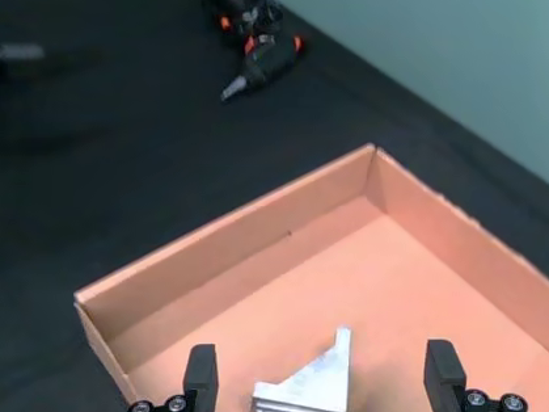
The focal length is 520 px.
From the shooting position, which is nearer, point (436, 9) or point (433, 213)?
point (433, 213)

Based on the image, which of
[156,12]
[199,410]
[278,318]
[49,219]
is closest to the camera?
[199,410]

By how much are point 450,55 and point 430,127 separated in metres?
0.364

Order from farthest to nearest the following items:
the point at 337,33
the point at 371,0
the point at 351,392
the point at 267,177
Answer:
the point at 337,33, the point at 371,0, the point at 267,177, the point at 351,392

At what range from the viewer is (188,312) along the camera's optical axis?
28.0cm

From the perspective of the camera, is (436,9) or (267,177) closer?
(267,177)

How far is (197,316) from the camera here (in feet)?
0.915

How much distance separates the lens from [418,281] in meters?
0.313

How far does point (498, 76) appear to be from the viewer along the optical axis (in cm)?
67.9

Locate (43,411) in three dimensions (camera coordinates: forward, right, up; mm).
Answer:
(239, -105, -93)

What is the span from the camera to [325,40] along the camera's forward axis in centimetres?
50.3

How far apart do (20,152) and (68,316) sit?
5.44 inches

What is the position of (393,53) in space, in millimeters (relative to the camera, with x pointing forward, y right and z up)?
(809, 190, 243)

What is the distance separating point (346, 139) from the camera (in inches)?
15.78

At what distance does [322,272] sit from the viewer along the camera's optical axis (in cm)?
30.9

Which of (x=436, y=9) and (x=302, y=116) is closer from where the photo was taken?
(x=302, y=116)

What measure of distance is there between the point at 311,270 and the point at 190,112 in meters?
0.170

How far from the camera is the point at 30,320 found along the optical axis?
268mm

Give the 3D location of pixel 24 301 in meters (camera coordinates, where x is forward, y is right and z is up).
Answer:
(0.275, -0.132, -0.050)

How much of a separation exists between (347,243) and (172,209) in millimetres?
114

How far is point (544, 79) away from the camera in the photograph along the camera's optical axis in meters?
0.632

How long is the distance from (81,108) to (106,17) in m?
0.145

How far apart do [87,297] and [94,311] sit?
0.036ft
